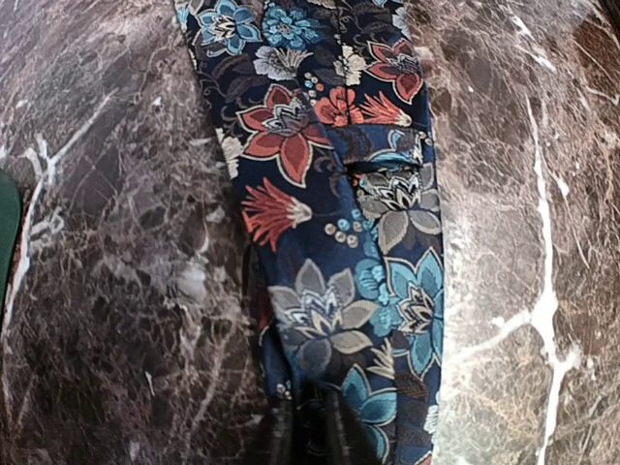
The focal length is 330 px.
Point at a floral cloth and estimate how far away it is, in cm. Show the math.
Pixel: (315, 94)
Endpoints: (254, 243), (437, 200)
Apparent size = √((437 − 254)² + (243 − 200)²) = 188 px
True size ≈ 6.4 cm
Distance = focal length × true size / apparent size = 330 × 6.4 / 188 = 11.2 cm
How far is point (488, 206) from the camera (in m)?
0.113
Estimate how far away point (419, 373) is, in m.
0.096
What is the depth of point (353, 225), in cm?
10.4
